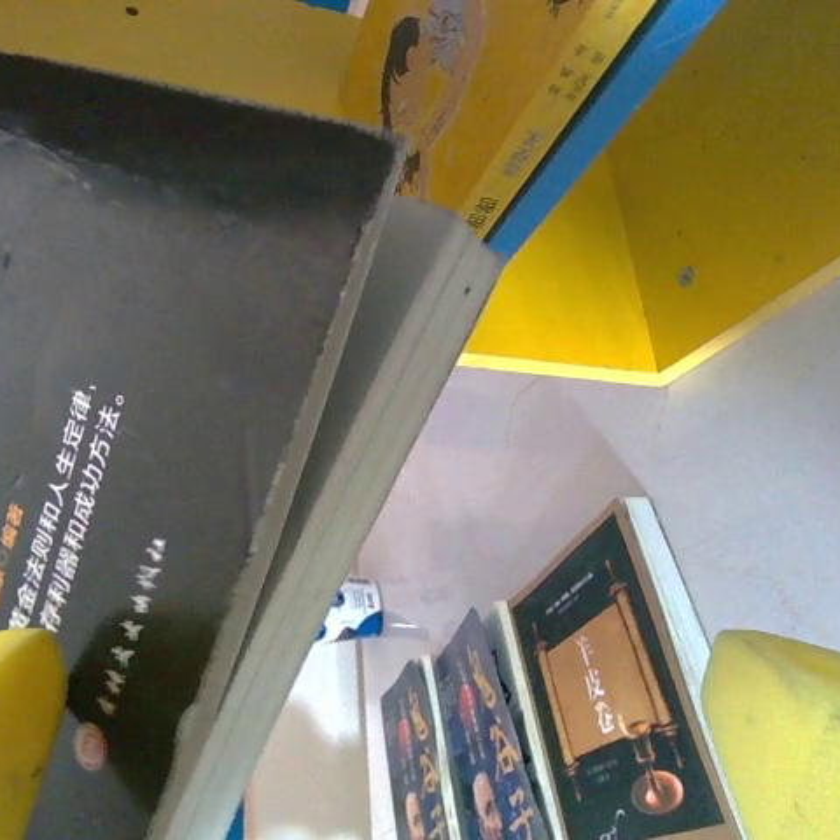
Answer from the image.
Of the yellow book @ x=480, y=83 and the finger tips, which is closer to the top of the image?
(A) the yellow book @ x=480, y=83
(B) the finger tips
A
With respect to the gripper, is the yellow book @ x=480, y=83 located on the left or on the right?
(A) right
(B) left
A
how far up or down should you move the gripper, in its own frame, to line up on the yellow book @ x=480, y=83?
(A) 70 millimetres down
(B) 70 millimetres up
B
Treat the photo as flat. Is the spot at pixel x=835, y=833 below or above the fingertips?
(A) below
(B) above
A
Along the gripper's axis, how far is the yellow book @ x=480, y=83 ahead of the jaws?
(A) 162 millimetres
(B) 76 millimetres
A
